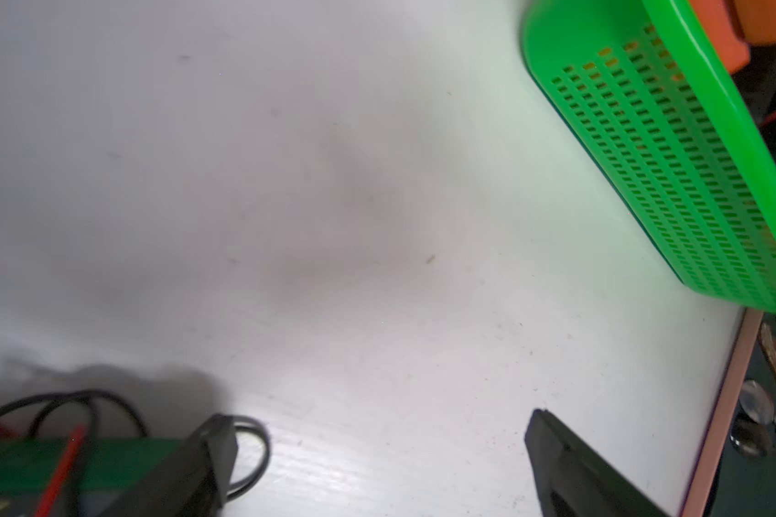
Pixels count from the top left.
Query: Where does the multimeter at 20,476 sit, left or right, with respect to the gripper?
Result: Left.
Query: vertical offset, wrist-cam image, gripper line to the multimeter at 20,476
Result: Down by 0.020 m.
